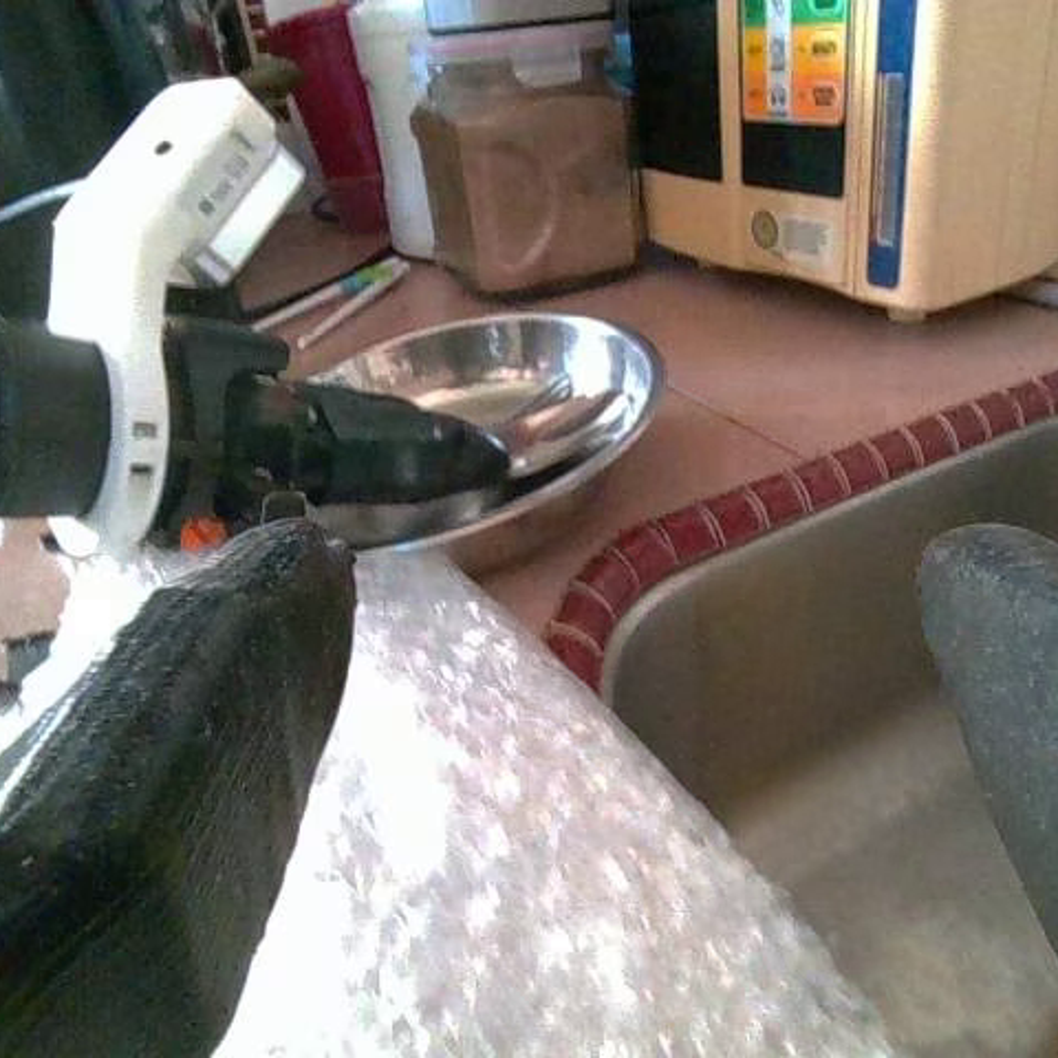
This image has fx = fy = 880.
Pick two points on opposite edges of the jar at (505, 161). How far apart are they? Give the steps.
Actual size ≈ 12.6 cm
Edge pixels: (424, 170), (627, 148)
Size in the image = √((627 - 424)² + (170 - 148)²) = 204 px
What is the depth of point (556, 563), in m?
0.280
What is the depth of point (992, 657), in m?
0.084
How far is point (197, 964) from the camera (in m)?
0.060
